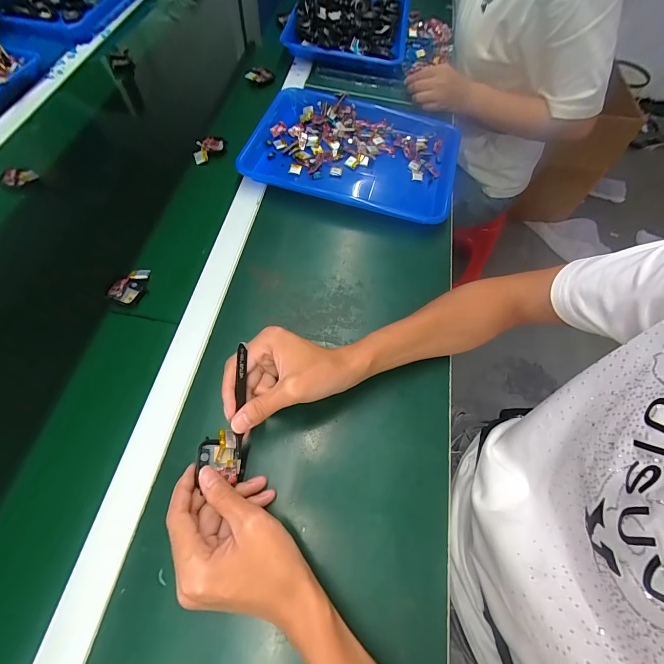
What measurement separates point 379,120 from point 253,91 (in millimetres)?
272

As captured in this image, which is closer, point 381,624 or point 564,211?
point 381,624

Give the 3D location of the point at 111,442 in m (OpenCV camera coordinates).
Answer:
(-0.291, 0.145, 0.444)

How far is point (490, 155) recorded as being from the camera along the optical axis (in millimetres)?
768

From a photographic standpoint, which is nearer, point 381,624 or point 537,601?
point 537,601

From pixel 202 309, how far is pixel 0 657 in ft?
1.197

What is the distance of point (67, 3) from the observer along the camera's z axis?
2.374ft

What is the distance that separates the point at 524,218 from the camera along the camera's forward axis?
147.6 cm

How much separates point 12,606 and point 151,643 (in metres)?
0.163

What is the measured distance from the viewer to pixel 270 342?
320 millimetres

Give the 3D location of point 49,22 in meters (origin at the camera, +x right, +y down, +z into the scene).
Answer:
(-0.588, -0.643, 0.702)

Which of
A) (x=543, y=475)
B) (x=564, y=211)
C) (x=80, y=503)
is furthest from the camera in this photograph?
(x=564, y=211)

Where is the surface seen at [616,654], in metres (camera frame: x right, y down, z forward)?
(0.187, 0.211, 0.221)

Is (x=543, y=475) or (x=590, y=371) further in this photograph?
(x=543, y=475)

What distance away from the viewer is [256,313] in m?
0.435

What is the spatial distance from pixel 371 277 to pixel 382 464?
0.801ft

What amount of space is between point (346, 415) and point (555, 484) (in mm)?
220

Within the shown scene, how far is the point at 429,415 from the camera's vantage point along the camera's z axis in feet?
1.271

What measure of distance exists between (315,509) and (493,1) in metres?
0.840

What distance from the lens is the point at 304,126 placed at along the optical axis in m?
0.592

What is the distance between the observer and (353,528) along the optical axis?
33.2cm

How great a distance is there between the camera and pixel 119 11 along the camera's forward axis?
30.32 inches

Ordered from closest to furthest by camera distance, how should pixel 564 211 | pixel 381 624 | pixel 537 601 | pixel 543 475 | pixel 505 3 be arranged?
pixel 537 601
pixel 381 624
pixel 543 475
pixel 505 3
pixel 564 211
